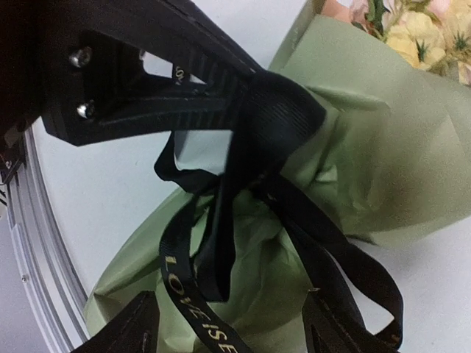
(1) I want to know how far the limp black ribbon at 176,283 is from the camera. A rough figure will do. Say it as you would aloud.
Solution: ten centimetres
(2) am I lined up on the limp black ribbon at 176,283 to within 4 centimetres
(Y/N)
Solution: Y
